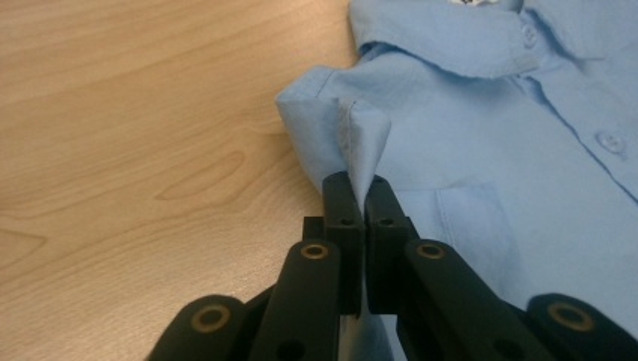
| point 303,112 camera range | 11 cm. |
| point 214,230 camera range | 12 cm. |
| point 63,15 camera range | 15 cm. |
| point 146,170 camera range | 13 cm. |
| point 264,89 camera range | 15 cm. |
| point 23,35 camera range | 15 cm. |
